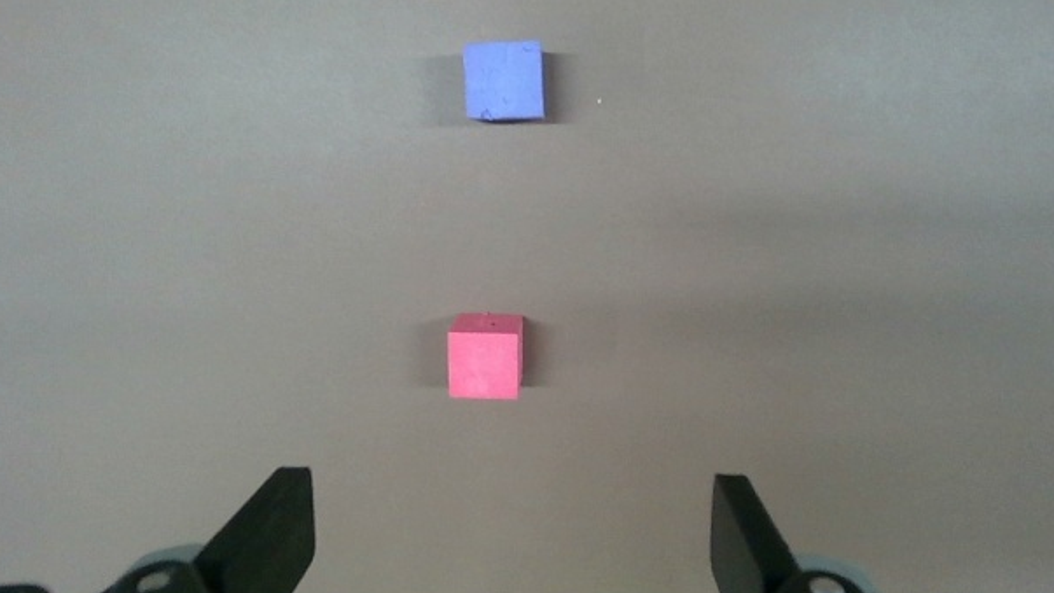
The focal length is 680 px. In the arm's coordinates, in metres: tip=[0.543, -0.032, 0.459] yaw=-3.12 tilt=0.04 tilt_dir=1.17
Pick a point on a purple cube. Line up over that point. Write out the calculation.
Purple cube: pixel (502, 69)
Where the gripper would land: (553, 260)
Gap right in the image ≈ -0.035 m
Gap up in the image ≈ 0.164 m
Image right, in the arm's axes = (cos(yaw), sin(yaw)) = (cos(-3.12), sin(-3.12)) = (-1.000, -0.022)
Image up, in the arm's axes = (-sin(yaw), cos(yaw)) = (0.022, -1.000)
Move = gap right × image right + gap up × image up = -0.035 × (-1.000, -0.022) + 0.164 × (0.022, -1.000) = (0.039, -0.163) m
Target = tip + move = (0.543, -0.032) + (0.039, -0.163) = (0.582, -0.195) m
Distance to move = √(0.039² + (-0.163)²) = 0.168 m
Lined up before the move (within 0.02 m)? 0.168 ≥ 0.02, so no
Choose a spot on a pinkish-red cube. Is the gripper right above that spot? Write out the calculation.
Pinkish-red cube: pixel (486, 340)
Where the gripper would land: (553, 260)
Gap right in the image ≈ -0.057 m
Gap up in the image ≈ -0.060 m
Image right, in the arm's axes = (cos(yaw), sin(yaw)) = (cos(-3.12), sin(-3.12)) = (-1.000, -0.022)
Image up, in the arm's axes = (-sin(yaw), cos(yaw)) = (0.022, -1.000)
Move = gap right × image right + gap up × image up = -0.057 × (-1.000, -0.022) + (-0.060) × (0.022, -1.000) = (0.056, 0.061) m
Target = tip + move = (0.543, -0.032) + (0.056, 0.061) = (0.599, 0.029) m
Distance to move = √(0.056² + 0.061²) = 0.083 m
Lined up (within 0.02 m)? 0.083 ≥ 0.02, so no
